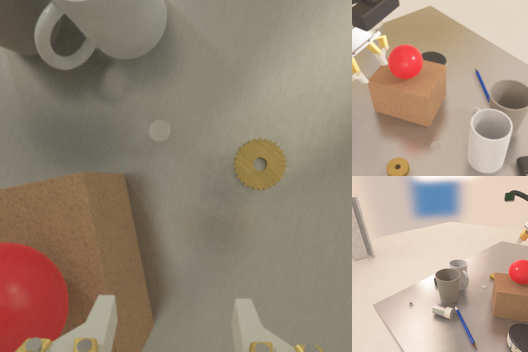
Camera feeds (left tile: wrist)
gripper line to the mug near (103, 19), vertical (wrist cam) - 8.1 cm up
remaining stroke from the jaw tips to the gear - 18.0 cm
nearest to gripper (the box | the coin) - The box
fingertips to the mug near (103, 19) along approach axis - 18.0 cm
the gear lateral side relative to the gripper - Right
